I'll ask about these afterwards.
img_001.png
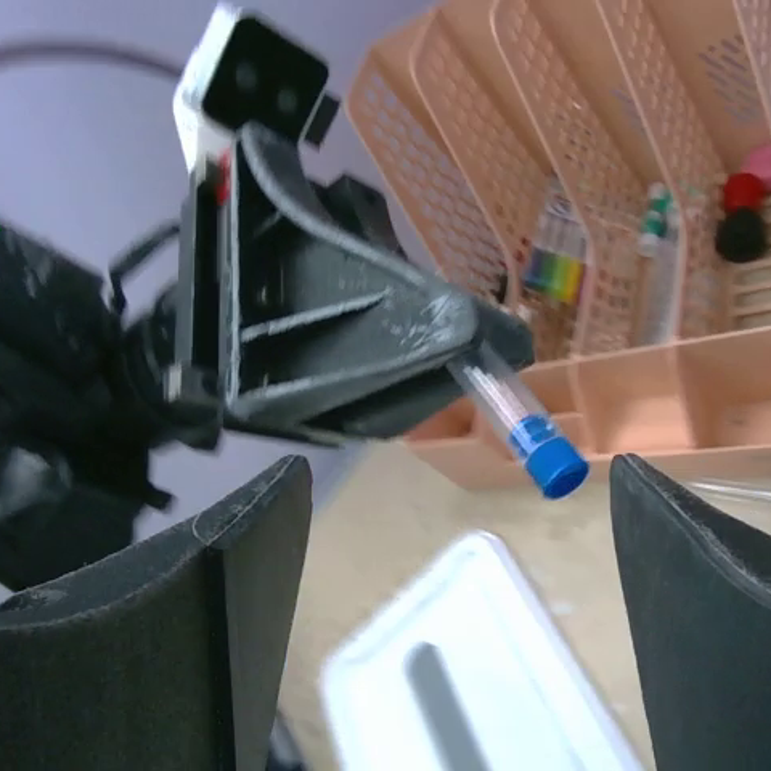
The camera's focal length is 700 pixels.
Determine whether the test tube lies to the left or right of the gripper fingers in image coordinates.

right

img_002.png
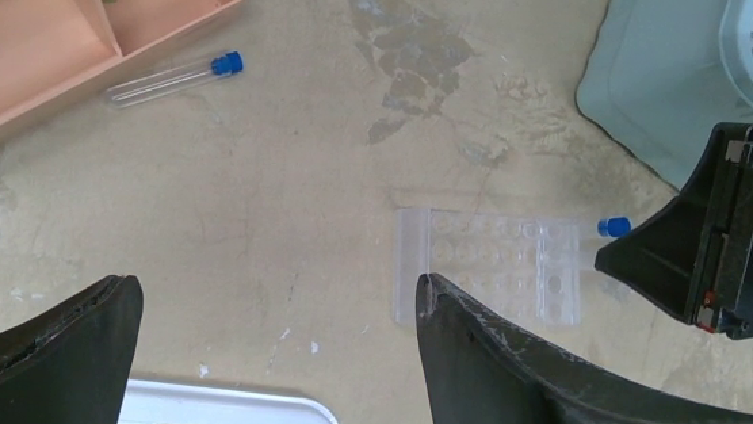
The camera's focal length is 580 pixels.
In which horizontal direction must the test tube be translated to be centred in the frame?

right

